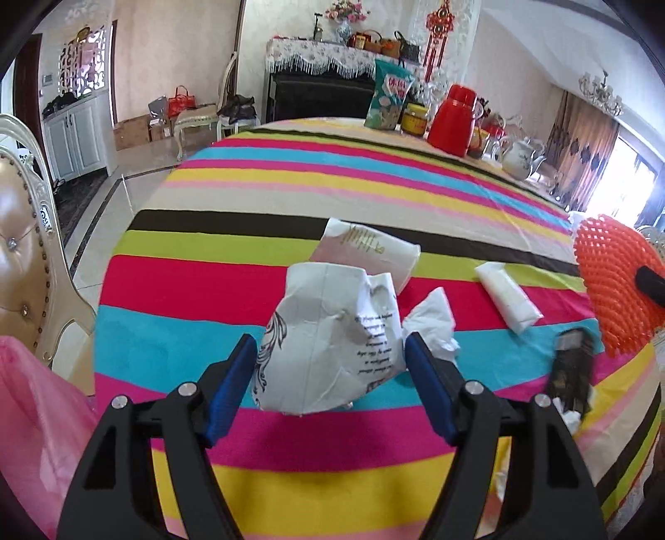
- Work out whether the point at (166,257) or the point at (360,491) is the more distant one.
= point at (166,257)
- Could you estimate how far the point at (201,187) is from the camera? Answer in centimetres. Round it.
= 32
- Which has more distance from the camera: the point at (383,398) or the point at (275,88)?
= point at (275,88)
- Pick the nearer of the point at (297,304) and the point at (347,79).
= point at (297,304)
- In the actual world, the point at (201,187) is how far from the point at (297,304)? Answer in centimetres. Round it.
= 31
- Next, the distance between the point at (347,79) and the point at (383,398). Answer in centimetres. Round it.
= 256
